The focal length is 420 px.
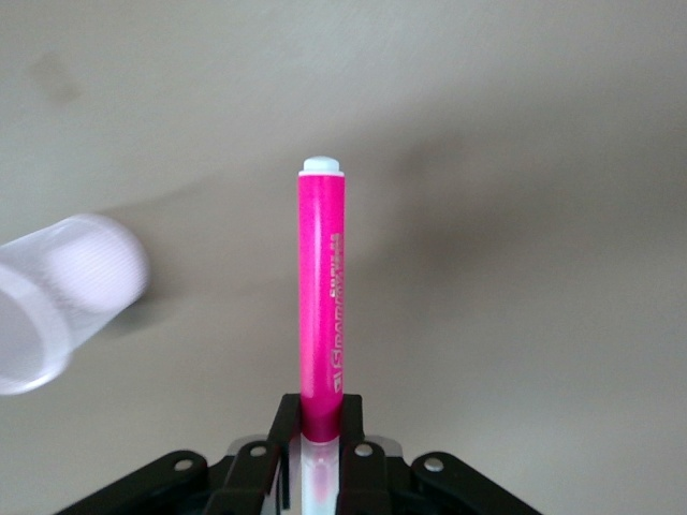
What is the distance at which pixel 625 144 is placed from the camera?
249mm

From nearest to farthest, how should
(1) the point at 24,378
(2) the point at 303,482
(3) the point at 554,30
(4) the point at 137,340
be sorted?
(2) the point at 303,482 < (3) the point at 554,30 < (1) the point at 24,378 < (4) the point at 137,340

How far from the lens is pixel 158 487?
10.0 centimetres

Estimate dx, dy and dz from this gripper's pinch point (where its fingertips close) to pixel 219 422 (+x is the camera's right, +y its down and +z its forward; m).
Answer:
(-0.107, 0.086, 0.218)

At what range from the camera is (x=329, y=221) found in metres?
0.12

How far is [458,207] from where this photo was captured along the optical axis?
10.87 inches

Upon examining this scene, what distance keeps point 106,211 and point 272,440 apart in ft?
0.84

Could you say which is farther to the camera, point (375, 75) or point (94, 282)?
point (94, 282)

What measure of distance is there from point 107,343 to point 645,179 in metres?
0.42

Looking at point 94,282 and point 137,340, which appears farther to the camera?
point 137,340

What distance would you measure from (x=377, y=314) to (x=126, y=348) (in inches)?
8.70

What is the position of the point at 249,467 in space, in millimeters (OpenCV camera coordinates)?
(-26, 55, 110)

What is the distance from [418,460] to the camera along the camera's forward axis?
0.368 ft

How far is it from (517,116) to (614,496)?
0.35 metres

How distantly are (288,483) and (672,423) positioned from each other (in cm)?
34.8

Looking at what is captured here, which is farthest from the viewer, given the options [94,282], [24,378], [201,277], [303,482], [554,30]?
[201,277]

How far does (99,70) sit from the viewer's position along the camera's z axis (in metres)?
0.26

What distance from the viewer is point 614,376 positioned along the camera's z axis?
0.32 m

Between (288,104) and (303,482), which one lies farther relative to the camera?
(288,104)

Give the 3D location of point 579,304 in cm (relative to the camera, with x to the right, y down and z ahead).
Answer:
(16.6, 3.0, 29.5)

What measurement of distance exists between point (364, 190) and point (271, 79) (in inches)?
3.55

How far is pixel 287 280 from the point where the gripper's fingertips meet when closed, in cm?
16.0

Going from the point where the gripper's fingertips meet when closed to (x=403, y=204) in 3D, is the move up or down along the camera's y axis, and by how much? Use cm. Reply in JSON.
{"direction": "up", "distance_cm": 10.1}

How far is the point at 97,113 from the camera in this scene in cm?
27.6

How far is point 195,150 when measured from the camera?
0.28 meters

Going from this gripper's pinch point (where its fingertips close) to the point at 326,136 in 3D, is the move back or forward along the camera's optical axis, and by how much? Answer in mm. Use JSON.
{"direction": "forward", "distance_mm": 102}

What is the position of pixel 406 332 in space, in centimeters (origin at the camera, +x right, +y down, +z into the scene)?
(4.6, 5.4, 32.0)
